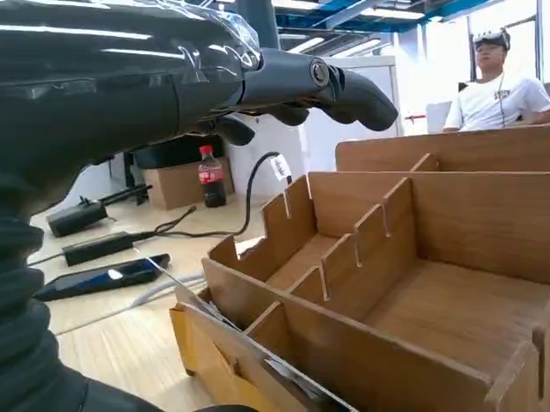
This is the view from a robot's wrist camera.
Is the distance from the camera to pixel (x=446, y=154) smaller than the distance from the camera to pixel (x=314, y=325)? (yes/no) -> no
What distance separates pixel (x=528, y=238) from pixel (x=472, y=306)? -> ~1.6 in
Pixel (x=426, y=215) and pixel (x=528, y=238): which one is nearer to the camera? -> pixel (x=528, y=238)
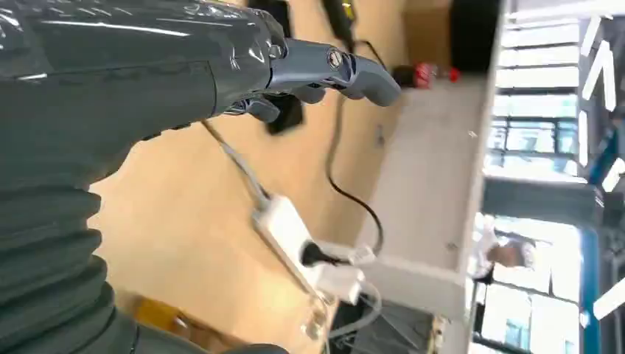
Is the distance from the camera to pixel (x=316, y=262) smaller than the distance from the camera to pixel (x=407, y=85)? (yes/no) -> yes
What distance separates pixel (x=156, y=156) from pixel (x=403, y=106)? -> ~32.8 in
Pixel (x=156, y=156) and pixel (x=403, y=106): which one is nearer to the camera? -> pixel (x=156, y=156)
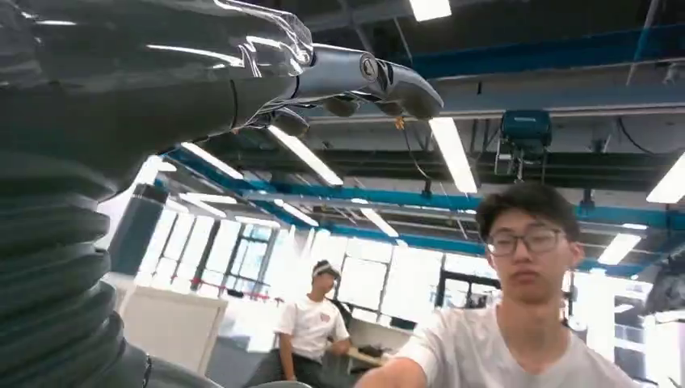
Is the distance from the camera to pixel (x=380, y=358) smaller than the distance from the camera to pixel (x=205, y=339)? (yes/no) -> no
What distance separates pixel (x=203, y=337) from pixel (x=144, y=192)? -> ~12.8 in
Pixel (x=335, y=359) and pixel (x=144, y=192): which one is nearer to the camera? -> pixel (x=144, y=192)
